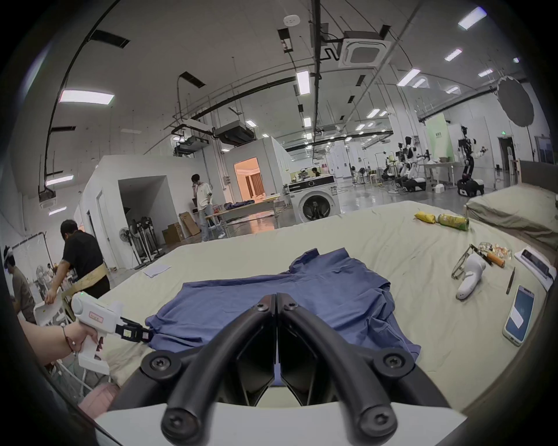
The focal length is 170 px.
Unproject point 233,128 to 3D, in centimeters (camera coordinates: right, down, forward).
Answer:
(-162.4, -339.6, 512.8)

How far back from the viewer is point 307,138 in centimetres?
821.7

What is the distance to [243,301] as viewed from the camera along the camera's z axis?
43.2cm

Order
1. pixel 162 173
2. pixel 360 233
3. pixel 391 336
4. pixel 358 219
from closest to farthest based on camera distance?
pixel 391 336 → pixel 360 233 → pixel 358 219 → pixel 162 173

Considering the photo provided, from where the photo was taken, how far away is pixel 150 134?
5.698 meters

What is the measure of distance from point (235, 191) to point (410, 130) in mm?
8081

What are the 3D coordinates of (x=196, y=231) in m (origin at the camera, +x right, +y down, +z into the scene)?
(-2.975, 0.294, 5.491)

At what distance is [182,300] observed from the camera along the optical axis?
18.73 inches

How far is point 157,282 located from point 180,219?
17.325 feet

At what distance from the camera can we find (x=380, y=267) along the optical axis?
0.416 metres

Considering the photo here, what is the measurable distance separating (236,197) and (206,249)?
6588 mm

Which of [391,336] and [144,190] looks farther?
[144,190]

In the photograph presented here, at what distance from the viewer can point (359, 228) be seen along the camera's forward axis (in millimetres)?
738

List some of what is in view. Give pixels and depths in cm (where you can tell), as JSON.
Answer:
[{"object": "shirt", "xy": [302, 289], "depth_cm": 43.2}, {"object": "phone", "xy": [519, 314]}]

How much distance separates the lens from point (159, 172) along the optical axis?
441.5 centimetres

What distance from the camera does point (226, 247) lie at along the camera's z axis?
1010mm

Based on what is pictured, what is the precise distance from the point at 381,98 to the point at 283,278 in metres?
9.320

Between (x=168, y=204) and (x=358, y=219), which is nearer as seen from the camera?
(x=358, y=219)
